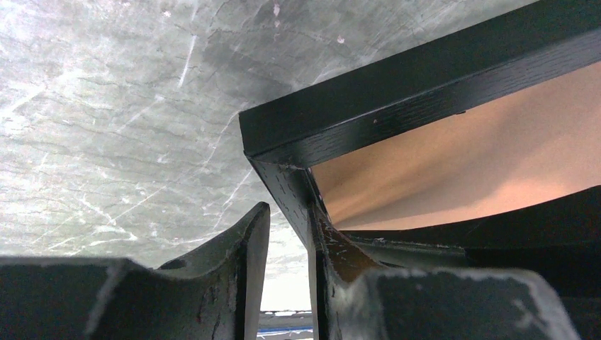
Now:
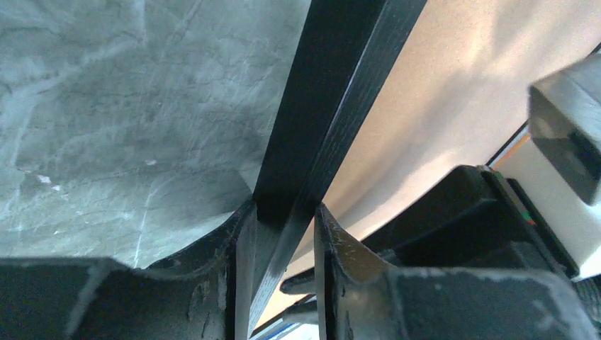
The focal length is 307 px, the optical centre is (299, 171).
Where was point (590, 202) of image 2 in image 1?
out of view
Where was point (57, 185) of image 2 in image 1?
[278, 21]
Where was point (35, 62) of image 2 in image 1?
out of view
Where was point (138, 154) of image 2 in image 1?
[338, 25]
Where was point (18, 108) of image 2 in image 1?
out of view
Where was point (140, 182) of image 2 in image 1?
[323, 56]
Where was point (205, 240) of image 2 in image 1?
on the gripper
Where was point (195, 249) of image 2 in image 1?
on the gripper
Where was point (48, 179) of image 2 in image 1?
[278, 11]
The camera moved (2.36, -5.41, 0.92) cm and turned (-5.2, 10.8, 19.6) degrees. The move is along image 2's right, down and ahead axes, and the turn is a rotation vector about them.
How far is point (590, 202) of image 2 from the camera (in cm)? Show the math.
Same point in image 1: out of view, so can't triangulate
Depth ≈ 12.0 cm
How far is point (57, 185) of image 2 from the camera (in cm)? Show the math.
Same point in image 1: (278, 21)
Lens distortion: small
Without the rotation = (278, 21) rotated by (5.2, -10.8, -19.6) degrees = (157, 5)
Parallax in y = 5 − 185 = -180 px
Pixels from centre = 5 − 171 = -166 px
Depth = (focal length × move down − pixels from centre × move ahead) ÷ parallax = (307 × (-5.41) − (-166) × 0.92) ÷ (-180) = (-1660.87 − (-152.72)) ÷ (-180) = -1508.15 ÷ (-180) = 8.4 cm
